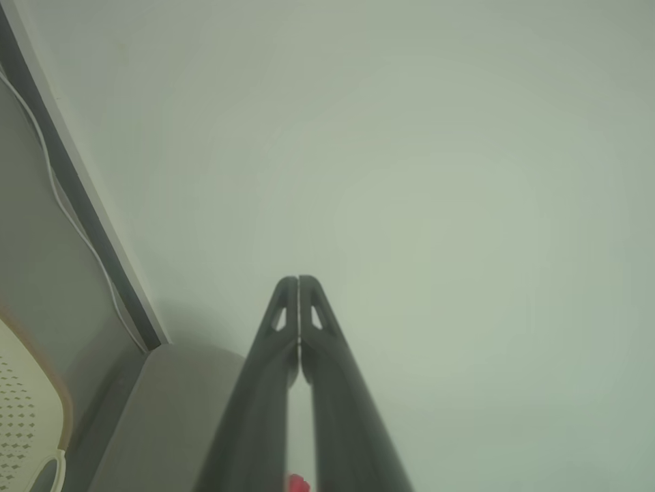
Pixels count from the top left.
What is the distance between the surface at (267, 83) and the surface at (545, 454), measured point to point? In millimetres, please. Approximately 1290 mm
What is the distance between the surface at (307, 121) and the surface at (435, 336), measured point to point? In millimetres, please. Approximately 597 mm
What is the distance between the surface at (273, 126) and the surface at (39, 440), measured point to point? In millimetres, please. Approximately 579 mm
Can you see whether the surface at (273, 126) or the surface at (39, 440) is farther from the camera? The surface at (273, 126)
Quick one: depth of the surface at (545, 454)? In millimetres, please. Approximately 1009 mm
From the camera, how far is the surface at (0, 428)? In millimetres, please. Approximately 384 mm
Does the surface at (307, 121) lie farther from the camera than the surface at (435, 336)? Nope
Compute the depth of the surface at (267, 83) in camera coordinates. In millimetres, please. Approximately 545 mm
